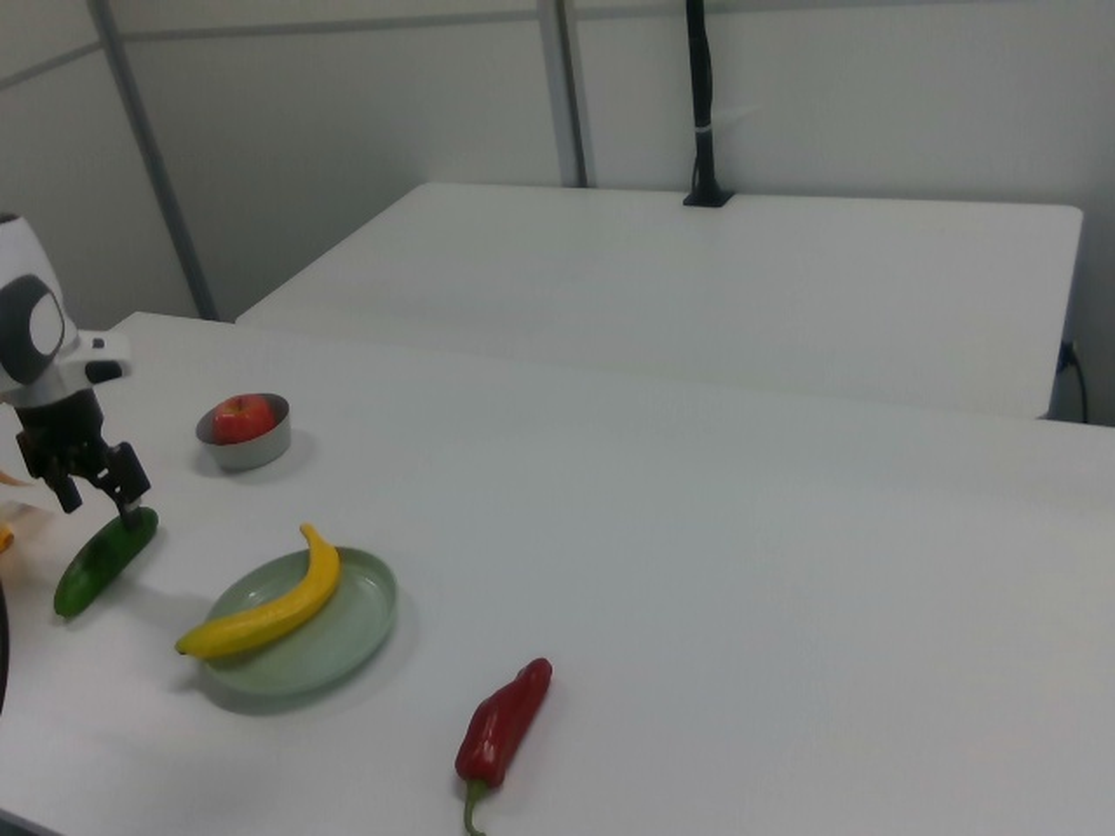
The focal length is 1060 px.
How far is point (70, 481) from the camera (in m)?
1.17
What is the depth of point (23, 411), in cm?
105.3
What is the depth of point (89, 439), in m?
1.08
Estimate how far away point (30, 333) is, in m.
0.92
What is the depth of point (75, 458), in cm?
109.6
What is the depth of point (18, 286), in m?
0.94
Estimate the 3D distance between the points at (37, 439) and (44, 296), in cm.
18.5
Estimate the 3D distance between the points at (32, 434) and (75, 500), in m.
0.14
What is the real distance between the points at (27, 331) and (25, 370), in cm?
3.5
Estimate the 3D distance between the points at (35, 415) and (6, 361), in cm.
15.1
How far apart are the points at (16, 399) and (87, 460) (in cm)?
9.8
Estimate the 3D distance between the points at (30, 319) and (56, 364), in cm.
11.0
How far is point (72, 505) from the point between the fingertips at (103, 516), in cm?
4.3
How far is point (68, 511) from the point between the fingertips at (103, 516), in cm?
4.4
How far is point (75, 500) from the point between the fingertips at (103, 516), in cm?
4.4
